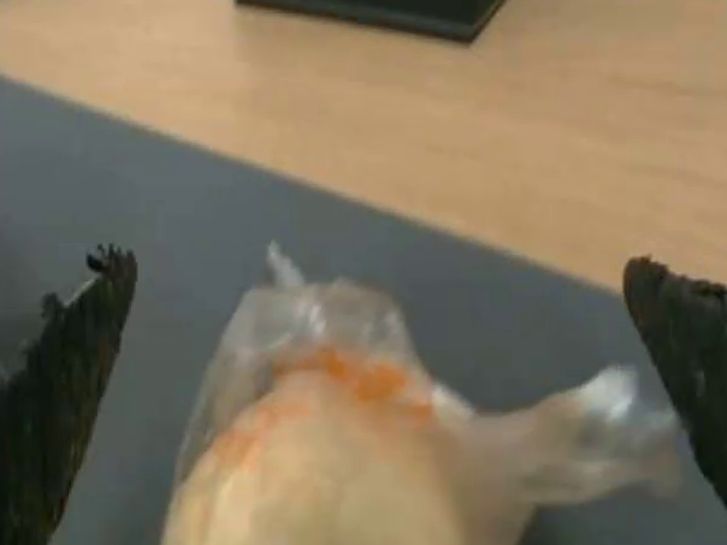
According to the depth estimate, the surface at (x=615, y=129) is 0.298 m from the camera.
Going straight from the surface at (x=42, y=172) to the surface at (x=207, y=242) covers 0.127 m.
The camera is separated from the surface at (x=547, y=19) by 0.390 m.
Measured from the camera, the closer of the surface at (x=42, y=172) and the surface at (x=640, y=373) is the surface at (x=640, y=373).
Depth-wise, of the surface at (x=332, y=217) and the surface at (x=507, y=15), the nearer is the surface at (x=332, y=217).
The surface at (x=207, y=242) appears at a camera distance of 0.267 m.
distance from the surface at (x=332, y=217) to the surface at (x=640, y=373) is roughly 0.135 m
